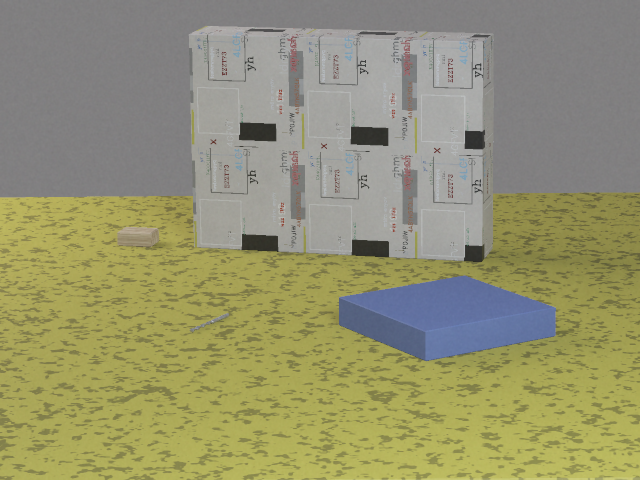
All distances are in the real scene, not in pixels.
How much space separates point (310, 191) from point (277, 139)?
0.186 ft

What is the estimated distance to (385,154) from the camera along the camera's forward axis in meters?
2.155

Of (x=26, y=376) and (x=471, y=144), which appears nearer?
(x=26, y=376)

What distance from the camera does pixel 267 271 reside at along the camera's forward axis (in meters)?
2.132

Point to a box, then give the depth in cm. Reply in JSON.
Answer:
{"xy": [343, 141], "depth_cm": 216.3}

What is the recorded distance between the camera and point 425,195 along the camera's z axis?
2.154m

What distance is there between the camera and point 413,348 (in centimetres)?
185.9

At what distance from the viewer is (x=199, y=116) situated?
7.195 ft

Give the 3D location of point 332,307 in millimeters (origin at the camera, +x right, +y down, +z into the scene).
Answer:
(11, 57, 2008)

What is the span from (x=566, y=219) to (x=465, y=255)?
199 mm

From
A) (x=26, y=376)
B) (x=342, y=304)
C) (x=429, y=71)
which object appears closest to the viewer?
(x=26, y=376)

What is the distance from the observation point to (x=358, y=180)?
216.8cm

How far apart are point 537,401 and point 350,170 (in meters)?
0.481

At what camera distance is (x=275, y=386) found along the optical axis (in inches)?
70.37

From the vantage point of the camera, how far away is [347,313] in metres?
1.937

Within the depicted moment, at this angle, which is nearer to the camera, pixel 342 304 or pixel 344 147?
pixel 342 304

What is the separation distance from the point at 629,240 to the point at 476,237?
170 millimetres

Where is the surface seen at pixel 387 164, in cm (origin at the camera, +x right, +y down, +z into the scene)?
(6.2, -6.9, 215.7)
